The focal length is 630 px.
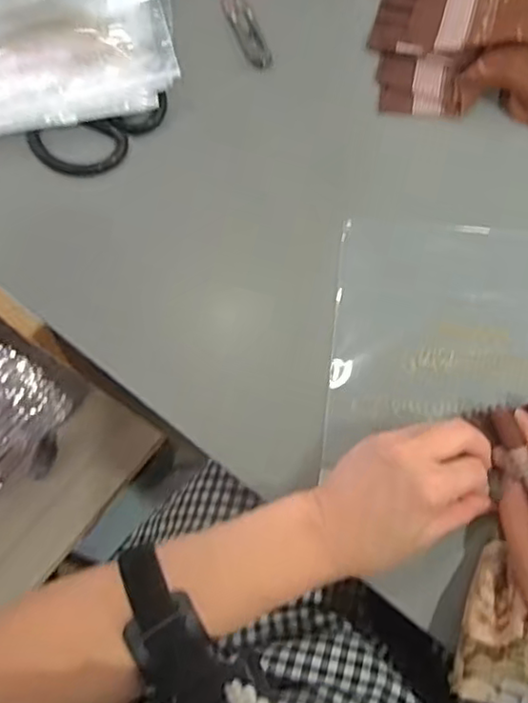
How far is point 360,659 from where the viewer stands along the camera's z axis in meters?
0.449

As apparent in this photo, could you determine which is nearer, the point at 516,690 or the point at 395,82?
the point at 516,690

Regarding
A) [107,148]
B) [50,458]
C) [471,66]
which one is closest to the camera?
[471,66]

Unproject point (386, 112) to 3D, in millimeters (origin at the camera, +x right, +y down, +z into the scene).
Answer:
(107, -207, 517)

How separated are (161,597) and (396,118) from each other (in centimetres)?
39.6

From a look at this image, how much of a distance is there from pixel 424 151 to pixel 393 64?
0.087m

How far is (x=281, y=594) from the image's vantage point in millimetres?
376

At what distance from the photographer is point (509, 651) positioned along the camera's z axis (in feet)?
1.219

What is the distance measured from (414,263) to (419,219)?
0.150ft

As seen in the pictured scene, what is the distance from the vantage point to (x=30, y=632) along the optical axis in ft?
1.208

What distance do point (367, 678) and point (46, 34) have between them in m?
0.571

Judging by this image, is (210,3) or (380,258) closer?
(380,258)

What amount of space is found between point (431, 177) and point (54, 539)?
67.2 centimetres

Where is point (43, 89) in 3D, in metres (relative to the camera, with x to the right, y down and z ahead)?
(-0.181, -0.221, 0.530)

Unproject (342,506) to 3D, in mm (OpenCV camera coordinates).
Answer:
(49, 89, 387)

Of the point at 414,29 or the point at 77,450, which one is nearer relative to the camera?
the point at 414,29

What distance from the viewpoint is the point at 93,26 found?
0.556 meters

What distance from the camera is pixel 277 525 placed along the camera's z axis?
39.3 cm

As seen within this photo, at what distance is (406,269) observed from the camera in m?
0.503

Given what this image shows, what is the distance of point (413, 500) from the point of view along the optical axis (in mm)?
367

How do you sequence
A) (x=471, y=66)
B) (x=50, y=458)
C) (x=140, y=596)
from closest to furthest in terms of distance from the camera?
(x=140, y=596), (x=471, y=66), (x=50, y=458)

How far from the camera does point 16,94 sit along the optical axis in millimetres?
532

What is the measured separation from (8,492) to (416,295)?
640 millimetres
